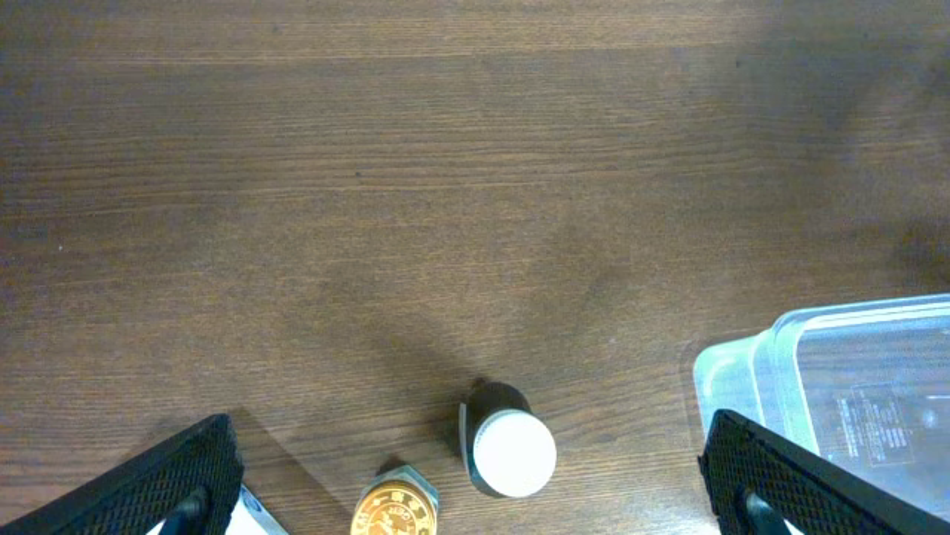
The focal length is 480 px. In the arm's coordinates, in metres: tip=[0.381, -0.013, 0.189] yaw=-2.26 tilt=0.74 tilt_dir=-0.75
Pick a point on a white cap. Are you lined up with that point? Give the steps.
White cap: pixel (515, 451)
Spot straight below the gripper: (454, 417)
Gap right in the image ≈ 0.020 m
Gap up in the image ≈ -0.009 m
Image right, in the arm's axes = (cos(yaw), sin(yaw)) = (cos(-2.26), sin(-2.26)) = (-0.636, -0.772)
Image up, in the arm's axes = (-sin(yaw), cos(yaw)) = (0.772, -0.636)
Move = gap right × image right + gap up × image up = 0.020 × (-0.636, -0.772) + (-0.009) × (0.772, -0.636) = (-0.020, -0.010) m
Goal = tip + move = (0.381, -0.013) + (-0.020, -0.010) = (0.361, -0.023) m
Distance to move = √((-0.020)² + (-0.010)²) = 0.022 m
Lined up (within 0.02 m)? 0.022 ≥ 0.02, so no
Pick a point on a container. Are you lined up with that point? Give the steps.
Container: pixel (839, 378)
Spot straight below the gripper: (454, 417)
Gap right in the image ≈ 0.248 m
Gap up in the image ≈ 0.027 m
Image right, in the arm's axes = (cos(yaw), sin(yaw)) = (cos(-2.26), sin(-2.26)) = (-0.636, -0.772)
Image up, in the arm's axes = (-sin(yaw), cos(yaw)) = (0.772, -0.636)
Move = gap right × image right + gap up × image up = 0.248 × (-0.636, -0.772) + 0.027 × (0.772, -0.636) = (-0.137, -0.209) m
Goal = tip + move = (0.381, -0.013) + (-0.137, -0.209) = (0.244, -0.222) m
Distance to move = √((-0.137)² + (-0.209)²) = 0.250 m
Lined up (within 0.02 m)? 0.250 ≥ 0.02, so no
